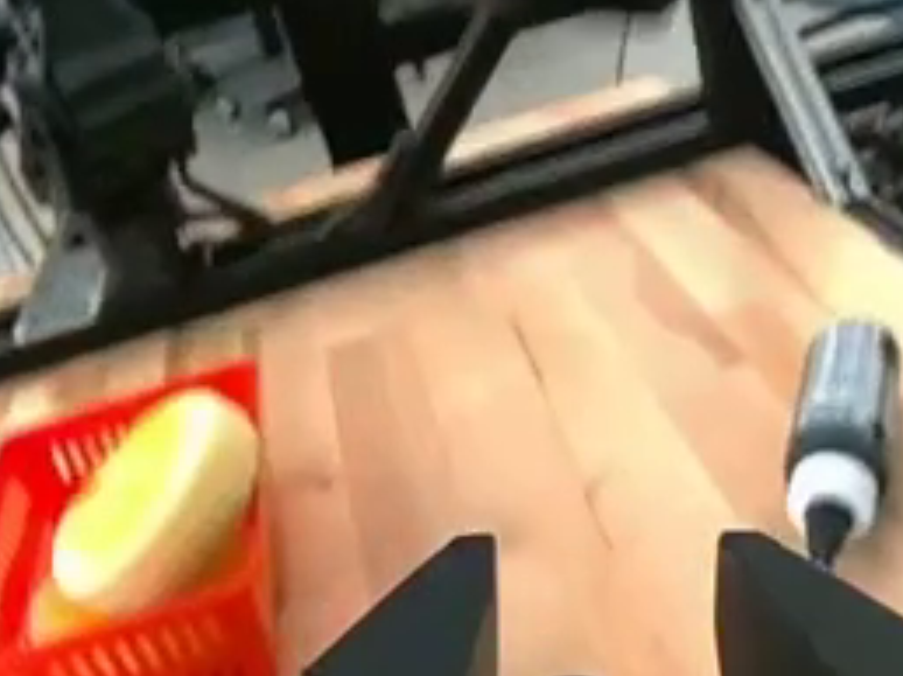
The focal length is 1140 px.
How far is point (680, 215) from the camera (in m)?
0.622
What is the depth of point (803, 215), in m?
0.589
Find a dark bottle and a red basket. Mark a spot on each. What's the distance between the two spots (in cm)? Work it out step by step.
Dark bottle: at (841, 432), depth ~ 37.8 cm
Red basket: at (29, 656), depth ~ 34.5 cm
Difference in the image plane ~ 26.6 cm
Depth difference = 37.8 - 34.5 = 3.3 cm
Straight-line distance = sqrt(difference in the image plane**2 + depth difference**2) = sqrt(26.6**2 + 3.3**2) = 26.8 cm
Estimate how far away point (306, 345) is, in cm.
60.0
